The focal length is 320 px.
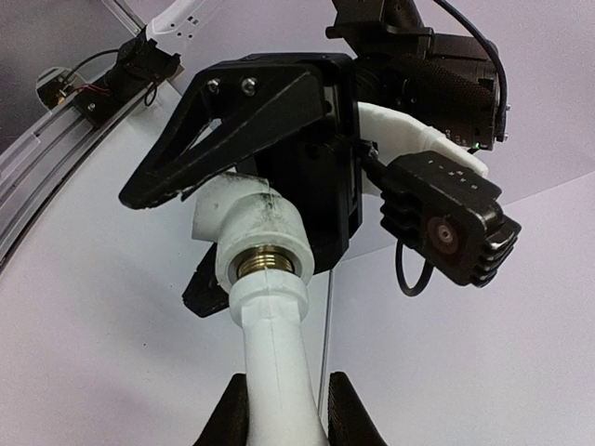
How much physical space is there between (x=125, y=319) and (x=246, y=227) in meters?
0.390

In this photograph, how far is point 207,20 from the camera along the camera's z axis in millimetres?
396

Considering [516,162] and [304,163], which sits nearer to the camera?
[304,163]

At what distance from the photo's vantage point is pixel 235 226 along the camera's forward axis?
0.116m

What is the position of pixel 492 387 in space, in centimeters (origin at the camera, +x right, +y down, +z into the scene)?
(43.8, 35.6, 53.9)

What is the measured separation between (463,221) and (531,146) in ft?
2.720

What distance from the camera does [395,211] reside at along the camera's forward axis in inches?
4.90

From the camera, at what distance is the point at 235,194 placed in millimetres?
130

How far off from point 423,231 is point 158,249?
1.542 ft

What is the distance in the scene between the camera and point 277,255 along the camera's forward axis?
111mm

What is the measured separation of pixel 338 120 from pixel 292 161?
2.9 cm

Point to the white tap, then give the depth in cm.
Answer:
[274, 325], 9.2 cm

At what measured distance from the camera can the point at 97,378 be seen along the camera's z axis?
333 mm

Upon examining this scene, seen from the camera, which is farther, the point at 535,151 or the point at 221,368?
the point at 535,151

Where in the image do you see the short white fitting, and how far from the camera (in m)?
(237, 212), 0.122 m

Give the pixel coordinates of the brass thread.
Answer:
[263, 261]

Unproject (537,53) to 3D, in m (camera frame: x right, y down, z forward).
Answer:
(0.538, -0.372, 0.484)

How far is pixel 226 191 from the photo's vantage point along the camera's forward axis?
0.133 meters

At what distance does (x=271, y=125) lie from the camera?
4.33 inches

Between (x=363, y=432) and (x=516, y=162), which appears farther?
(x=516, y=162)
